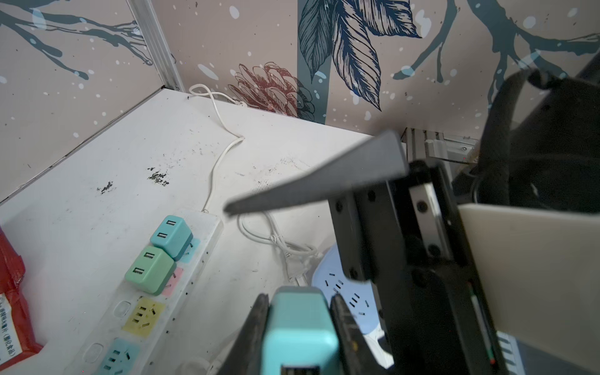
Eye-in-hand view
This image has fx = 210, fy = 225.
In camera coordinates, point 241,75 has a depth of 0.59 m.
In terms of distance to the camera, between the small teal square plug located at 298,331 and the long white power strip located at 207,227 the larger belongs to the long white power strip.
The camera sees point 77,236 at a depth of 0.35 m.
